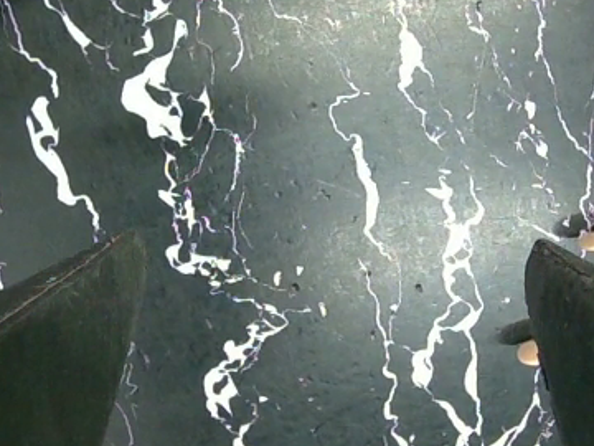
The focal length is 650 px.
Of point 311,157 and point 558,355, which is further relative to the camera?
point 311,157

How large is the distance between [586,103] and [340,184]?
13.4 cm

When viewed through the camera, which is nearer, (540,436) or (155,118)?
(155,118)

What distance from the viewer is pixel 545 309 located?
0.132 metres

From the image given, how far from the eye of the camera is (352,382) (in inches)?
13.68

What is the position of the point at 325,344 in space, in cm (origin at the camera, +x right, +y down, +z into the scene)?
(1.5, 6.2, 34.2)

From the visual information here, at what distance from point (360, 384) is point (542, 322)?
0.223m

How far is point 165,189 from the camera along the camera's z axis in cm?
31.9

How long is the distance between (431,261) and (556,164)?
8.3 cm

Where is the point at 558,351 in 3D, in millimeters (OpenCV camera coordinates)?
(50, 25, 124)

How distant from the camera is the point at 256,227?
326 mm

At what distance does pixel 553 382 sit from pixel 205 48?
0.231 metres

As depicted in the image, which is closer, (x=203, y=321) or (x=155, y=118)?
(x=155, y=118)

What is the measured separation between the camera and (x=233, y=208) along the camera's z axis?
323mm

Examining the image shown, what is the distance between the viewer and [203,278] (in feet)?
1.082

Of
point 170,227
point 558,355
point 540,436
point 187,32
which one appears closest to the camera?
point 558,355

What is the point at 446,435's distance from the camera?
0.358 m

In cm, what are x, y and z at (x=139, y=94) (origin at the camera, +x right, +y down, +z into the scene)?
(-7.4, -6.1, 30.8)

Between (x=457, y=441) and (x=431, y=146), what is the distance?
164 mm

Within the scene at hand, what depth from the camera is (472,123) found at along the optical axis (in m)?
0.320

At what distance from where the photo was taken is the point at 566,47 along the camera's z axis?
1.032ft

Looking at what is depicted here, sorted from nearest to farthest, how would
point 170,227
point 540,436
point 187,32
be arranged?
point 187,32 < point 170,227 < point 540,436

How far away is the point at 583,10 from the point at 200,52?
19.3cm
